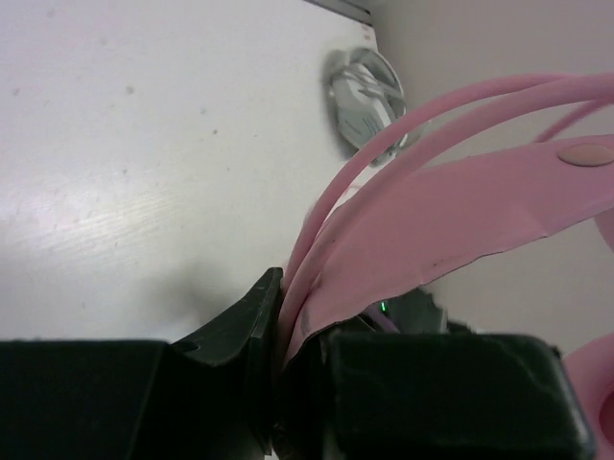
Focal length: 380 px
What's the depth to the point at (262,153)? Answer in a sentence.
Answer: In camera coordinates, the point at (262,153) has a depth of 51.5 centimeters.
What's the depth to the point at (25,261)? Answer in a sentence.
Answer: In camera coordinates, the point at (25,261) has a depth of 28.9 centimeters.
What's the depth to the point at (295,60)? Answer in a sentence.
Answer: In camera coordinates, the point at (295,60) has a depth of 58.4 centimeters.
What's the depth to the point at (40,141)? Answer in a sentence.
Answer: In camera coordinates, the point at (40,141) has a depth of 30.2 centimeters.
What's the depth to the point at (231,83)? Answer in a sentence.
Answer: In camera coordinates, the point at (231,83) has a depth of 47.5 centimeters.
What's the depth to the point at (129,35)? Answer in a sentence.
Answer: In camera coordinates, the point at (129,35) has a depth of 36.8 centimeters.
